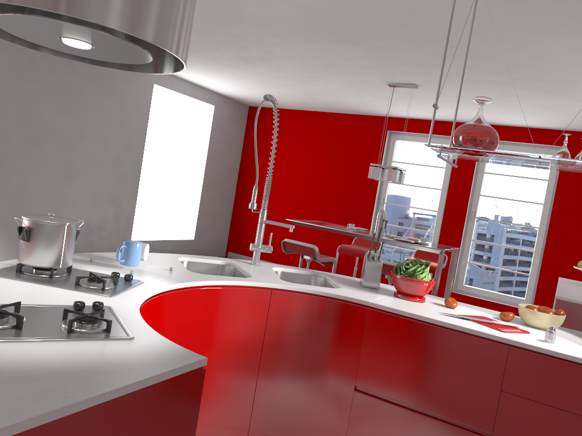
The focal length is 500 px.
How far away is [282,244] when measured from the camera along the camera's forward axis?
4.82 m

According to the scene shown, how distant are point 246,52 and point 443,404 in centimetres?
394

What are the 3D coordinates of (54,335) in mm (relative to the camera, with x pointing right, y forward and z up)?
(-573, 1220, -286)

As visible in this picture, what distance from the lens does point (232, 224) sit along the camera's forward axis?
28.3ft

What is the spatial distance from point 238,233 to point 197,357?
24.1 ft

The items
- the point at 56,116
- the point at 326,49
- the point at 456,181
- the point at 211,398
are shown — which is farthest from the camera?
the point at 456,181

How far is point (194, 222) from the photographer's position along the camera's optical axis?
789cm

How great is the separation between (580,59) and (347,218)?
4.30 metres

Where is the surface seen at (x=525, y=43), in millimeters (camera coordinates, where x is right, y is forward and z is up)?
(1641, 3527, 1223)

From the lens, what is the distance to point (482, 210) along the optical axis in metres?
6.82

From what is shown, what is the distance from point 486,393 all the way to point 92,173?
523cm

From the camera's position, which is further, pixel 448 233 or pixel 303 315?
pixel 448 233

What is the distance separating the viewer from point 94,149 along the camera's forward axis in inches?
236

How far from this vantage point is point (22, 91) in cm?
512

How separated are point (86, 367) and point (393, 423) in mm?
1567

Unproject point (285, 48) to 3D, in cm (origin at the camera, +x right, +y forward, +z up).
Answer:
(-6, 466, 157)

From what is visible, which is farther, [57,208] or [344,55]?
[57,208]

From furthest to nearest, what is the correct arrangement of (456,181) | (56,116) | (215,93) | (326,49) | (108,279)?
1. (215,93)
2. (456,181)
3. (56,116)
4. (326,49)
5. (108,279)

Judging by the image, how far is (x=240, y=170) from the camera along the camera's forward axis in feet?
28.2

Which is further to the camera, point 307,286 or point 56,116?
point 56,116

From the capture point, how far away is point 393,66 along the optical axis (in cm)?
465

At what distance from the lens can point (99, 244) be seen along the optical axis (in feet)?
20.7

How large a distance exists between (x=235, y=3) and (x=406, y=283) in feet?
8.04
